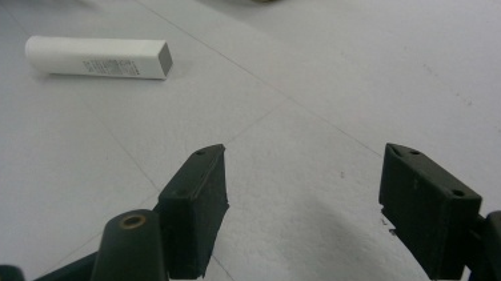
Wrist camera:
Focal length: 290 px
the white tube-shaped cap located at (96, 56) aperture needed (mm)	24
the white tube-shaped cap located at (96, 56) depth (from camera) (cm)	18
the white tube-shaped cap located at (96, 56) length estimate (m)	0.09
